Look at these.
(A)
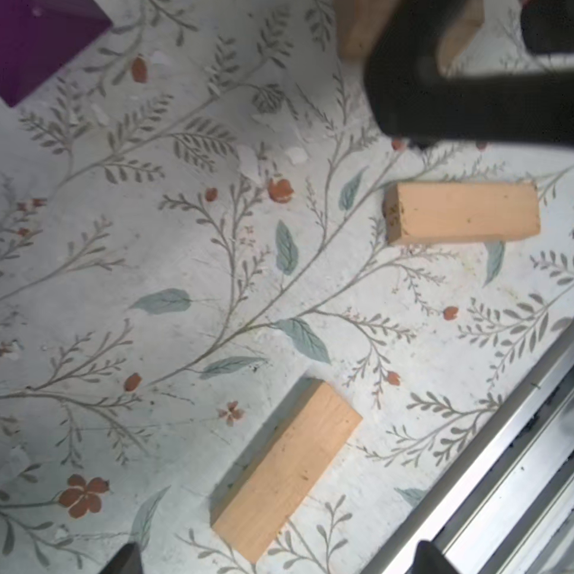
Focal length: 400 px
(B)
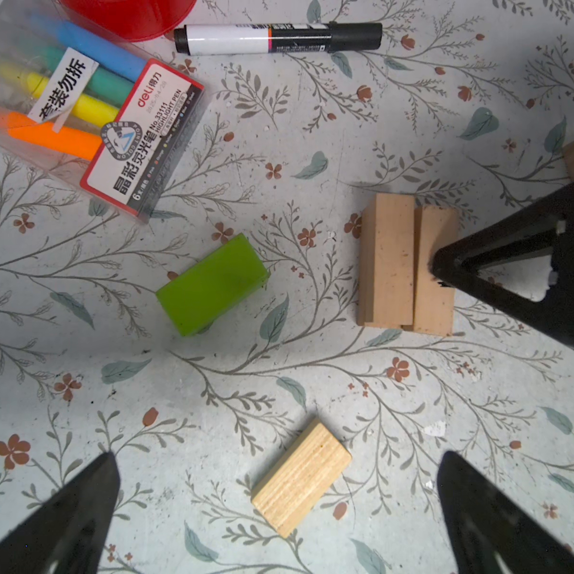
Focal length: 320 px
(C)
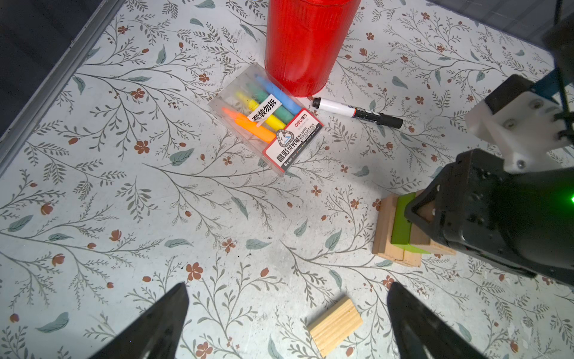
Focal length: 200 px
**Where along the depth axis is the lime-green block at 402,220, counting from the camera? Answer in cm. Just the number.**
24.5

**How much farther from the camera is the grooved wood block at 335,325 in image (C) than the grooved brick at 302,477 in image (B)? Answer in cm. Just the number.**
4.0

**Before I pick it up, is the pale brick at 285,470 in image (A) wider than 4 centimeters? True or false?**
false

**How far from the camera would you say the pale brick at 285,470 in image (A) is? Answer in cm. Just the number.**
17.3

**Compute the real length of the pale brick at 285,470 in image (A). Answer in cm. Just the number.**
7.5

